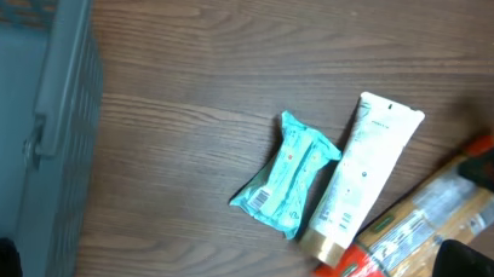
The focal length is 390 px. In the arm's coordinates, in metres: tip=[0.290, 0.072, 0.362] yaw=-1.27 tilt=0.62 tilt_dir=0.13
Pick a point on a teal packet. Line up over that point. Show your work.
Teal packet: pixel (271, 197)
Where the gripper would land: (182, 198)
Offset right in the image ≈ 0.099 m
Offset up in the image ≈ 0.001 m
Image right, in the arm's axes = (cos(yaw), sin(yaw)) = (cos(-1.27), sin(-1.27)) = (0.296, -0.955)
Image up, in the arm's axes = (-sin(yaw), cos(yaw)) = (0.955, 0.296)
Move = offset right × image right + offset up × image up = 0.099 × (0.296, -0.955) + 0.001 × (0.955, 0.296) = (0.030, -0.094) m
New position = tip + move = (0.290, 0.072) + (0.030, -0.094) = (0.320, -0.022) m
Distance to move = √(0.030² + (-0.094)²) = 0.099 m
Lined up before moving (within 0.02 m)? 0.099 ≥ 0.02, so no
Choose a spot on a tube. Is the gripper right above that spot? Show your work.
Tube: pixel (386, 122)
Where the gripper would land: (182, 198)
Offset right in the image ≈ 0.236 m
Offset up in the image ≈ 0.088 m
Image right, in the arm's axes = (cos(yaw), sin(yaw)) = (cos(-1.27), sin(-1.27)) = (0.296, -0.955)
Image up, in the arm's axes = (-sin(yaw), cos(yaw)) = (0.955, 0.296)
Move = offset right × image right + offset up × image up = 0.236 × (0.296, -0.955) + 0.088 × (0.955, 0.296) = (0.154, -0.199) m
New position = tip + move = (0.290, 0.072) + (0.154, -0.199) = (0.444, -0.127) m
Distance to move = √(0.154² + (-0.199)²) = 0.252 m
Lined up (within 0.02 m)? 0.252 ≥ 0.02, so no
